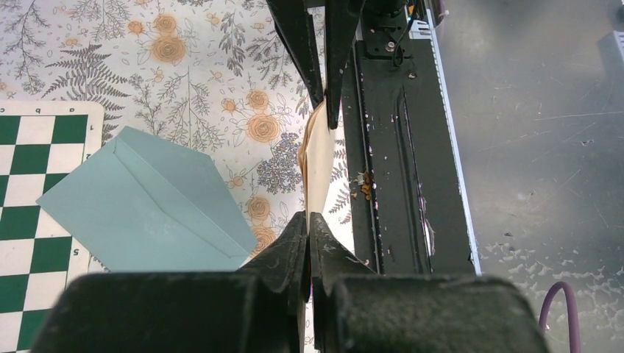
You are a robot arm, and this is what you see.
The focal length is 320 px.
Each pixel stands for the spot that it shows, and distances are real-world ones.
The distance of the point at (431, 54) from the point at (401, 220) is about twenty-six centimetres.
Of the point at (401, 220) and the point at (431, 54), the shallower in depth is the point at (401, 220).
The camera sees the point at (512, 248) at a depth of forty-one centimetres.
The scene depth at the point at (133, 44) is forty-two centimetres.
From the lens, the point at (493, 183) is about forty-three centimetres away.
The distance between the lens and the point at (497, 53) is fifty centimetres.
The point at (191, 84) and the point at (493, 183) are forty-three centimetres apart.
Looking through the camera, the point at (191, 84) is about forty-two centimetres away.
